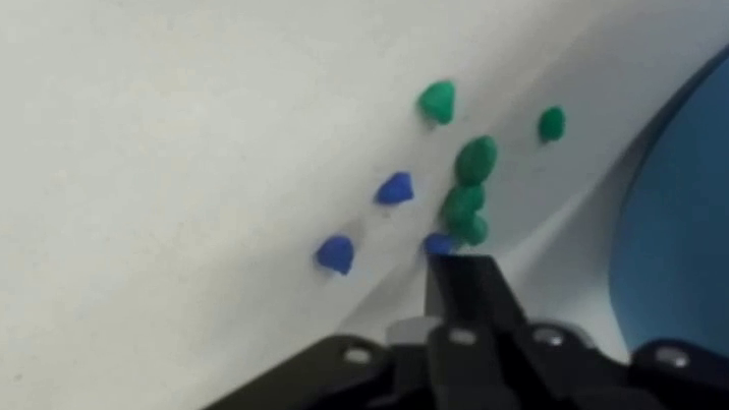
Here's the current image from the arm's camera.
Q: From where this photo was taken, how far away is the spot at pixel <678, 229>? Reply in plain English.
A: The spot at pixel <678, 229> appears at a camera distance of 0.163 metres.
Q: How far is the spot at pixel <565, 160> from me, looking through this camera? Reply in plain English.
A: The spot at pixel <565, 160> has a depth from the camera of 0.186 metres.
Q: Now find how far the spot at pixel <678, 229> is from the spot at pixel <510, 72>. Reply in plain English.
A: Taking depth into account, the spot at pixel <510, 72> and the spot at pixel <678, 229> are 0.049 metres apart.
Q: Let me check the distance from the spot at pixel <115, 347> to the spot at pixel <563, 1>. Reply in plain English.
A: The spot at pixel <563, 1> lies at a distance from the spot at pixel <115, 347> of about 0.119 metres.
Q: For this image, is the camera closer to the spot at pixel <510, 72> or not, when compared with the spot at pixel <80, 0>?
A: No.
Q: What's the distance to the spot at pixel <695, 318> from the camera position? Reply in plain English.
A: As far as I can tell, the spot at pixel <695, 318> is 0.151 metres from the camera.
